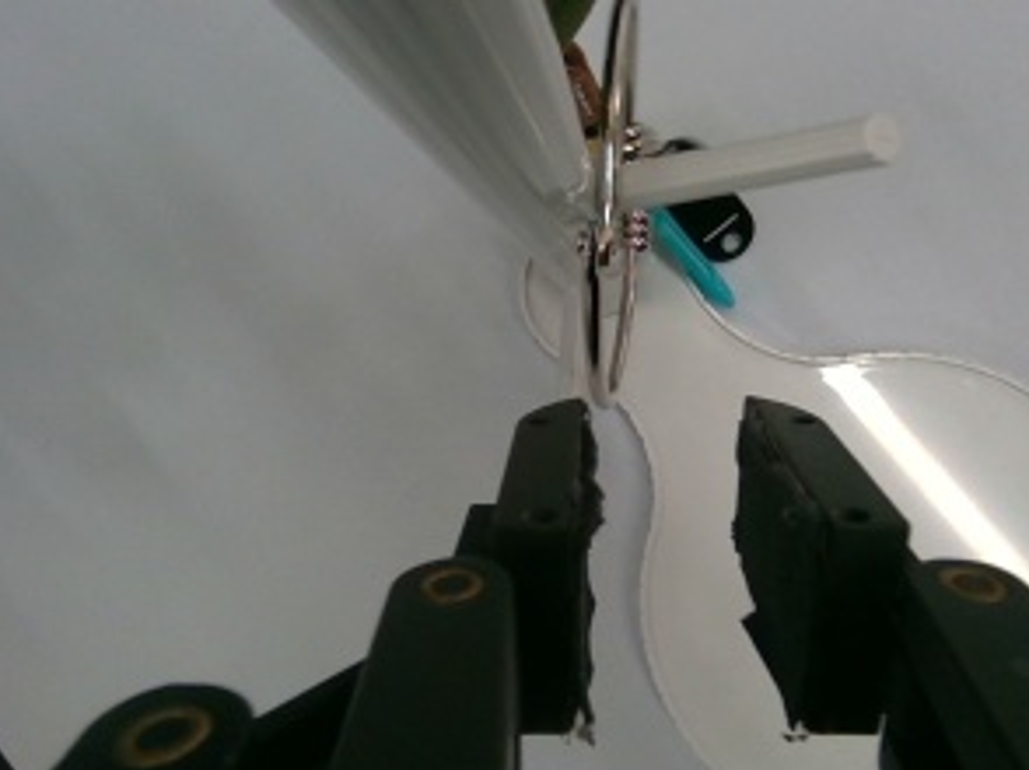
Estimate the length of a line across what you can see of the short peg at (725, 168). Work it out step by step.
Actual size ≈ 4.4 cm
Edges: (621, 189), (896, 136)
Size in pixels = √((896 − 621)² + (189 − 136)²) = 280 px
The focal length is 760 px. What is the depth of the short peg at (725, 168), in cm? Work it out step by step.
Depth = focal length × actual size / size in pixels = 760 × 4.4 / 280 = 11.9 cm
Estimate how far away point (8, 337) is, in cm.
29.7
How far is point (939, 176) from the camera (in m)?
0.258
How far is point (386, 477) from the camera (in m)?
0.284
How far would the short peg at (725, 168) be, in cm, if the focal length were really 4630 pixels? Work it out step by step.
Depth = focal length × actual size / size in pixels = 4630 × 4.4 / 280 = 72.8 cm
